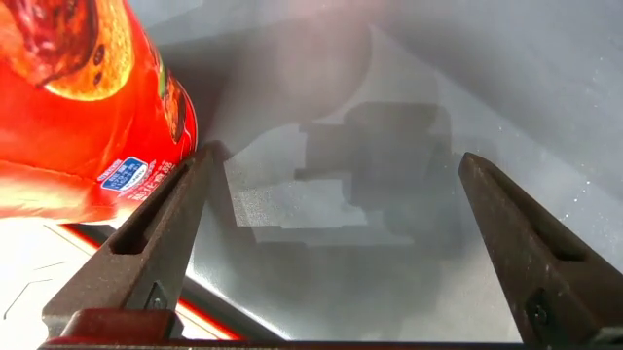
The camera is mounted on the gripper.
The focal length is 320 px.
Q: Tell me which of the surface at <457, 72> and the red can @ <84, 107> sits nearer to the lens.
A: That would be the red can @ <84, 107>.
Q: For this image, determine the depth of the surface at <484, 335>. [cm]
A: Its depth is about 14.0 centimetres.
Q: Which one's nearer, the surface at <540, 320> or the surface at <496, 297>?
A: The nearer one is the surface at <540, 320>.
Q: Depth reading at the surface at <597, 187>? [cm]
A: The surface at <597, 187> sits about 15.4 centimetres away.
Q: Not the pixel distance, the real one: how far is the red can @ <84, 107> from the surface at <540, 320>? [cm]
A: 11.7 centimetres
Q: Looking at this photo, what's the depth of the surface at <607, 77>? [cm]
A: Close to 16.3 centimetres.
